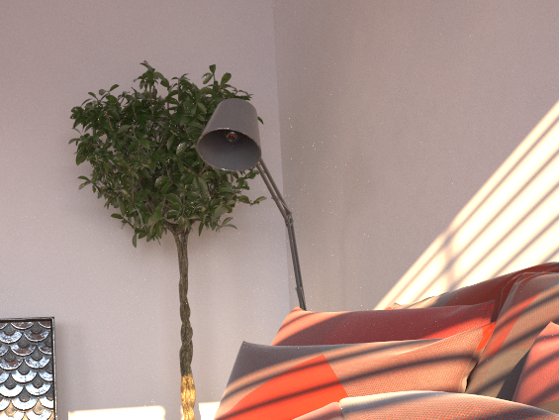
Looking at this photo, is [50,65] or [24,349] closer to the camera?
[24,349]

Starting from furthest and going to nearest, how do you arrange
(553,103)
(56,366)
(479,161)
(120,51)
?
(120,51) → (56,366) → (479,161) → (553,103)

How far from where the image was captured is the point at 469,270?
2.48m

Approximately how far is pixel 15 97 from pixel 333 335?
7.64 feet

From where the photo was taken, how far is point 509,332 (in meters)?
1.62

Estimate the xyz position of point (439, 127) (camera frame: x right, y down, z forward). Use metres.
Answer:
(0.47, -0.24, 2.64)

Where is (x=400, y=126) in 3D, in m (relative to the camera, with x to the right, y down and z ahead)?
(0.39, -0.27, 2.89)

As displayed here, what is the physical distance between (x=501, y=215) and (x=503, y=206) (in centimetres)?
2

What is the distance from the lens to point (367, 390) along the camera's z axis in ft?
5.17

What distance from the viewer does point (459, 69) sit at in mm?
2530

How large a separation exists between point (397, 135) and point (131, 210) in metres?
1.07

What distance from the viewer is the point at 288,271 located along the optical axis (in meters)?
4.01

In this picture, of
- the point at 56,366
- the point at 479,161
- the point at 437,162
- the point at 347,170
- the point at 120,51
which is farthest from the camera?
the point at 120,51

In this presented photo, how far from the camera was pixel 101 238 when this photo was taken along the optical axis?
3.79 metres

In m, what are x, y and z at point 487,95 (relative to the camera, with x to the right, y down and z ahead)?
(0.55, -0.30, 2.39)

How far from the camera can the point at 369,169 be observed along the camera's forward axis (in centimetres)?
313

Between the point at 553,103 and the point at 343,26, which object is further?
the point at 343,26

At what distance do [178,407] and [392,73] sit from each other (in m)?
1.75

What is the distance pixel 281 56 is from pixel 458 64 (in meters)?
1.65

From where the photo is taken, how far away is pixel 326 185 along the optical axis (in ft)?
11.6

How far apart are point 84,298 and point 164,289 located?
35cm

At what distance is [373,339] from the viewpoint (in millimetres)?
1884

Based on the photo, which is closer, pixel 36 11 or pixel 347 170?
pixel 347 170
